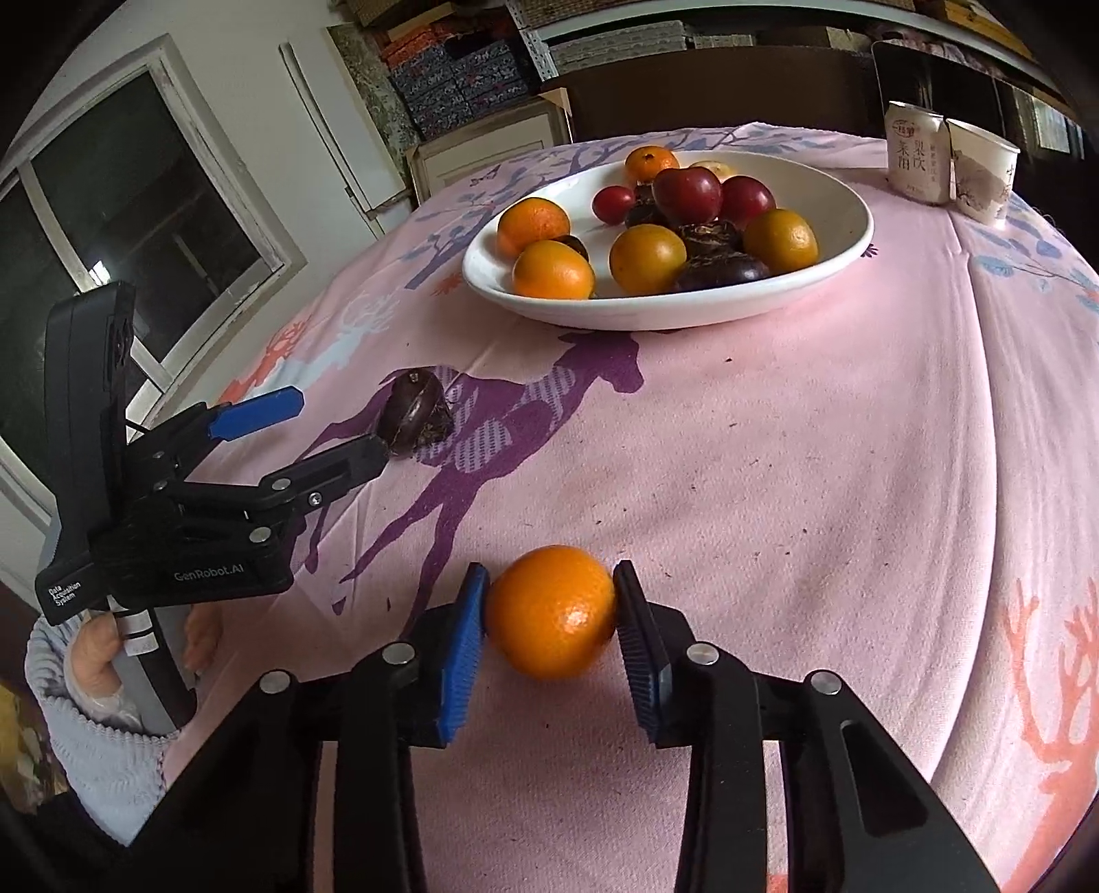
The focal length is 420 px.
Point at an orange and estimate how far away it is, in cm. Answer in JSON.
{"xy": [551, 606], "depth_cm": 9.9}
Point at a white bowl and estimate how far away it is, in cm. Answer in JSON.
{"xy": [841, 221], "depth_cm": 17.4}
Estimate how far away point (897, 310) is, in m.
0.148
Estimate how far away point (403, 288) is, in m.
0.349
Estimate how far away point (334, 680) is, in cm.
7.2
